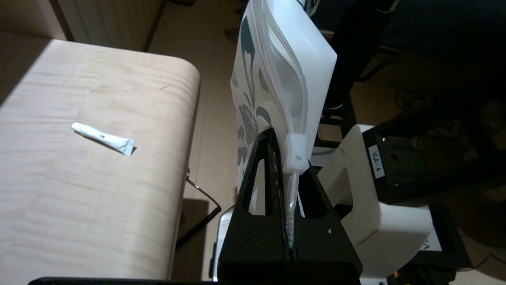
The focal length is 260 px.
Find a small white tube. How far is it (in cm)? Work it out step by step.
Position in the image: (102, 138)
Edges: (72, 128), (134, 149)
Size in the image = sqrt((134 - 72)**2 + (149 - 128)**2) = 65 px
Real size ~ 7.3 cm
Distance = focal length * real size / size in the image = 260 * 7.3 / 65 = 29.2 cm
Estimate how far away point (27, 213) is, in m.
0.242
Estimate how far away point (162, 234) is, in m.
0.266
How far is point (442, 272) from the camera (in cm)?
46.3
